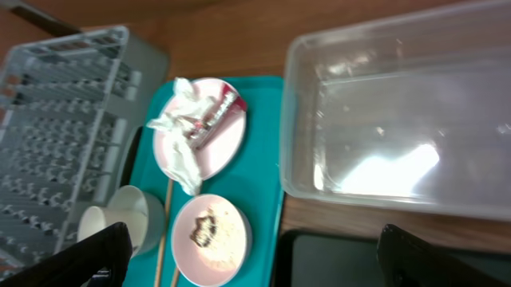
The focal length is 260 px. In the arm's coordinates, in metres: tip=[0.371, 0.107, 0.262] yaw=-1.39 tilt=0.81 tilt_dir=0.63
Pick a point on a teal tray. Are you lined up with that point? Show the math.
Teal tray: pixel (247, 183)
Where the gripper would land if lowered vertically: (340, 223)
Error right in the image ≈ -0.133 m
Error up in the image ≈ 0.057 m
Image right, in the arm's axes = (cos(yaw), sin(yaw)) = (cos(-1.39), sin(-1.39)) = (0.180, -0.984)
Image up, in the arm's axes = (-sin(yaw), cos(yaw)) = (0.984, 0.180)
Move = error right * image right + error up * image up = -0.133 * (0.180, -0.984) + 0.057 * (0.984, 0.180) = (0.032, 0.141) m
New position = tip + move = (0.371, 0.107) + (0.032, 0.141) = (0.403, 0.248) m
Distance to move = sqrt(0.032^2 + 0.141^2) = 0.145 m
Lined up (within 0.02 m)? 0.145 >= 0.02, so no
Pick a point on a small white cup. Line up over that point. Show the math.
Small white cup: pixel (100, 218)
Where the gripper would land if lowered vertically: (340, 223)
Error right in the image ≈ -0.342 m
Error up in the image ≈ 0.002 m
Image right, in the arm's axes = (cos(yaw), sin(yaw)) = (cos(-1.39), sin(-1.39)) = (0.180, -0.984)
Image up, in the arm's axes = (-sin(yaw), cos(yaw)) = (0.984, 0.180)
Move = error right * image right + error up * image up = -0.342 * (0.180, -0.984) + 0.002 * (0.984, 0.180) = (-0.060, 0.337) m
New position = tip + move = (0.371, 0.107) + (-0.060, 0.337) = (0.311, 0.444) m
Distance to move = sqrt((-0.060)^2 + 0.337^2) = 0.342 m
Lined up before moving (within 0.02 m)? 0.342 >= 0.02, so no
